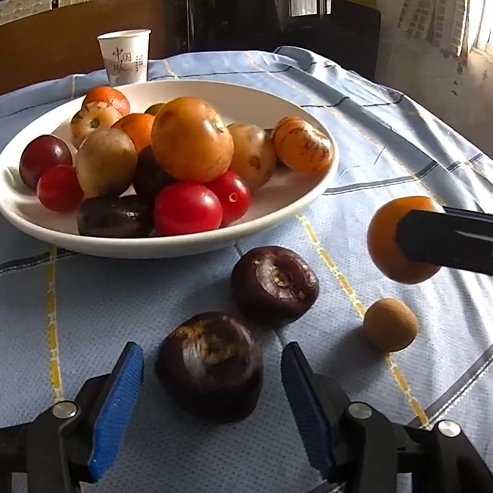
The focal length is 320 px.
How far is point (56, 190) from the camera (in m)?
0.17
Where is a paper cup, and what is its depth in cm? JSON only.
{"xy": [124, 56], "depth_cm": 33.3}
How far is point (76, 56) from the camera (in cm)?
89.3
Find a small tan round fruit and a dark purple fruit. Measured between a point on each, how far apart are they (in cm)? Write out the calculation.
Small tan round fruit: pixel (390, 325), depth ≈ 12.9 cm
Dark purple fruit: pixel (211, 364), depth ≈ 11.7 cm
Difference across the image ≈ 8.4 cm
Depth difference = 12.9 − 11.7 = 1.2 cm
Total distance = √(difference across the image² + depth difference²) = √(8.4² + 1.2²) = 8.5 cm
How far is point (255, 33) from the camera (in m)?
0.97
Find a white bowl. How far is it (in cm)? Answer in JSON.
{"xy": [283, 210], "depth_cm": 14.8}
